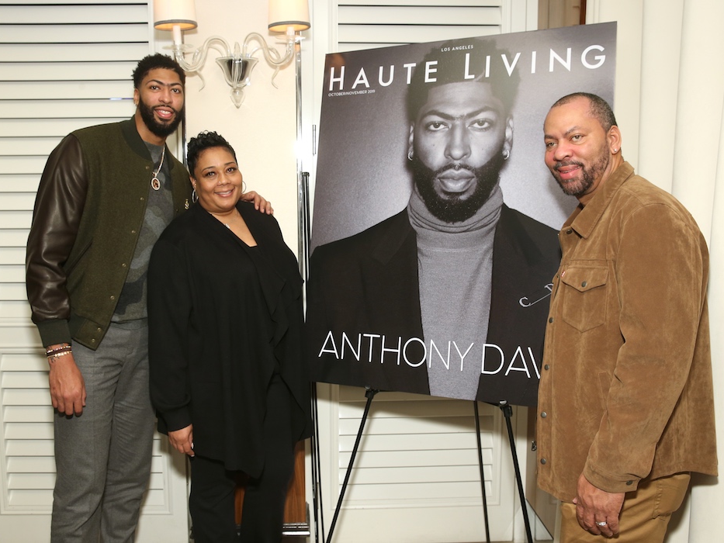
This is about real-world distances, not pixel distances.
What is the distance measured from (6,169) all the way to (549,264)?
2.16 metres

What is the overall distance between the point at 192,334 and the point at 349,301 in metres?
0.52

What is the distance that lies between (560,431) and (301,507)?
1.48m

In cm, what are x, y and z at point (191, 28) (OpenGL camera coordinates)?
(-66, 93, -237)

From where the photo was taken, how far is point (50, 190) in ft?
6.22

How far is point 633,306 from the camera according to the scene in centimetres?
132

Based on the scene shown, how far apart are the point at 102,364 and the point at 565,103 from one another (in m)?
1.59

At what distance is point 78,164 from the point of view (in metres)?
1.93

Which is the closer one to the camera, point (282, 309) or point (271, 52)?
point (282, 309)

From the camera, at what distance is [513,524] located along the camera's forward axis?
108 inches

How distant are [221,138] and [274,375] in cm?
83

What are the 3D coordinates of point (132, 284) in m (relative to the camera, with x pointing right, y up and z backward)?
(-0.76, -0.04, -2.04)

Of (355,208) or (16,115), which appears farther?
(16,115)

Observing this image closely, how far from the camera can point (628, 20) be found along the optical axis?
6.73 ft

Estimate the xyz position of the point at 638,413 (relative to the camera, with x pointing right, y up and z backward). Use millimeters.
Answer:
(582, -300, -1320)

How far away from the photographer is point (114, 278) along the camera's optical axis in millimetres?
1972

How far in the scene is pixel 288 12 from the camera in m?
2.30

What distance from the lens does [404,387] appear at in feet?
6.47

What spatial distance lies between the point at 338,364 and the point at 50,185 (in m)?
1.07

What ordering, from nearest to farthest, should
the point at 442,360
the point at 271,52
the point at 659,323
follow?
the point at 659,323
the point at 442,360
the point at 271,52

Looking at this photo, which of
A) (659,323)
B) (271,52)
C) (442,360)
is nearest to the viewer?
(659,323)

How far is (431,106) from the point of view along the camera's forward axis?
195 cm

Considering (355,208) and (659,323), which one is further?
(355,208)
